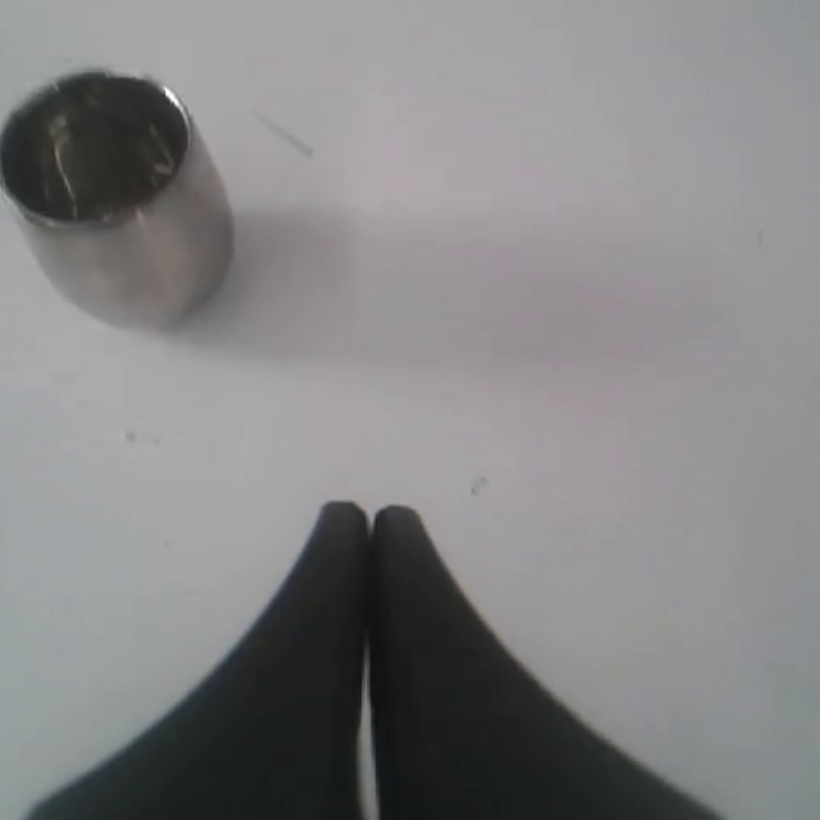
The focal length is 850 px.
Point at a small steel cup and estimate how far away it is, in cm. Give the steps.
Location: (111, 181)
Opposite edges: (59, 80), (178, 318)
Span in the image = √((178 − 59)² + (318 − 80)²) = 266 px
Real span ≈ 9.4 cm
Distance = focal length × real span ÷ span in the image = 850 × 9.4 ÷ 266 = 30.0 cm
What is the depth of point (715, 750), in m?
0.284
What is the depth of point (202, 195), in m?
0.298
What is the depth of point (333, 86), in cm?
42.1
